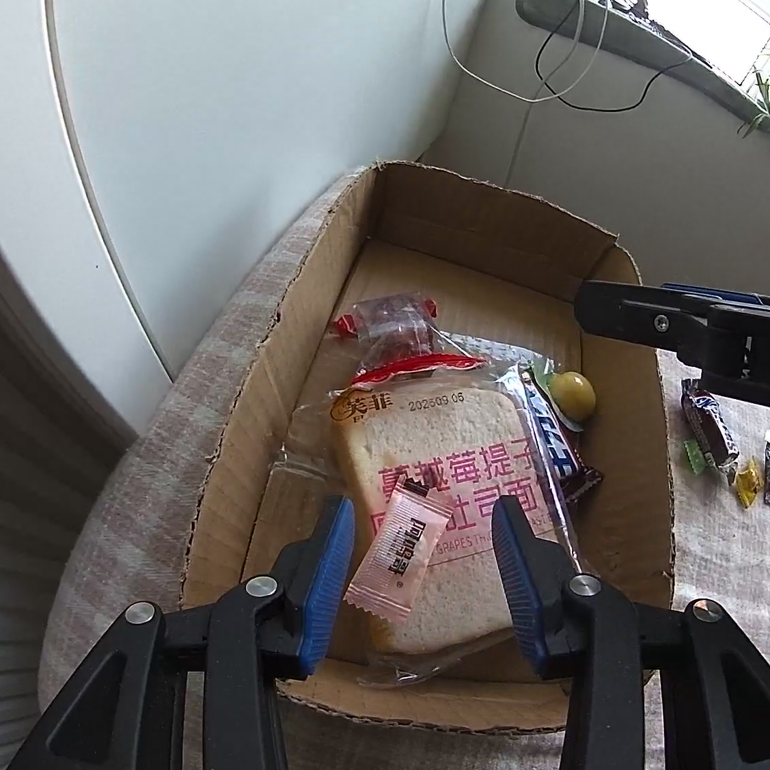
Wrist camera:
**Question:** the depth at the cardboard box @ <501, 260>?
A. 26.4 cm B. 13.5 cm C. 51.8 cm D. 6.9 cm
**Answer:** A.

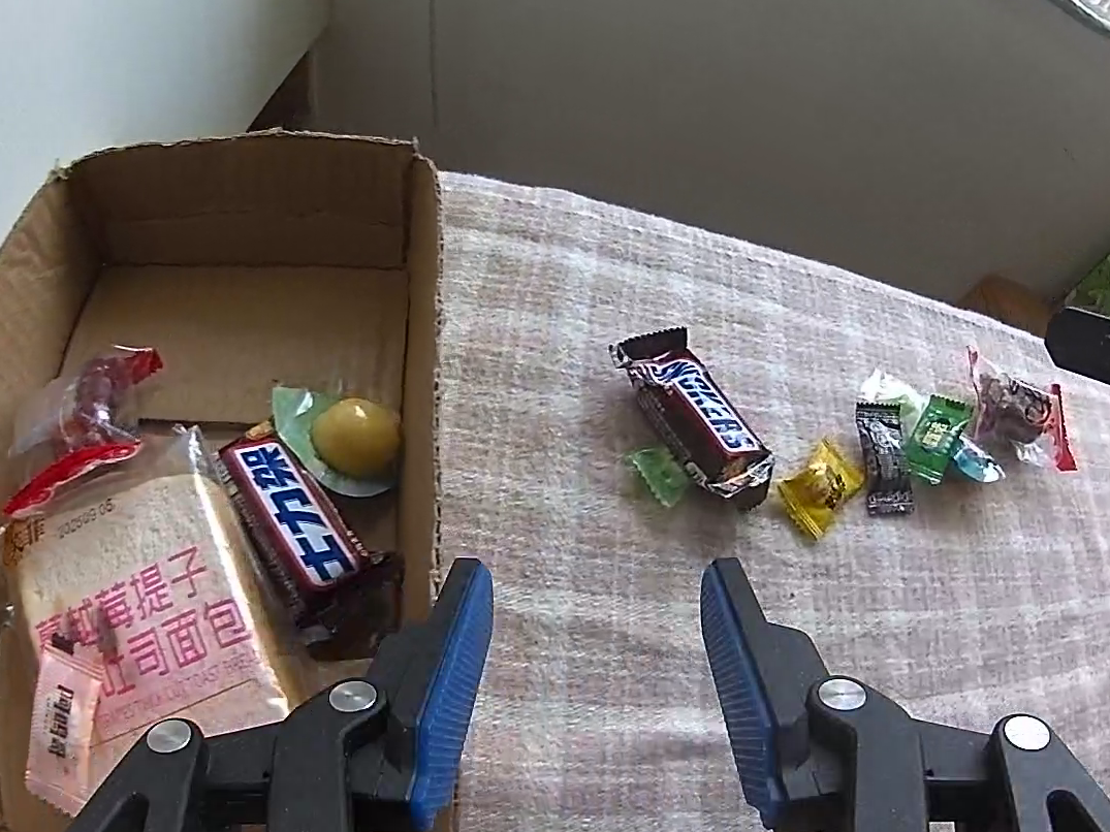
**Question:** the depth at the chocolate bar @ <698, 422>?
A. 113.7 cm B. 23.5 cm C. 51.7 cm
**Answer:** B.

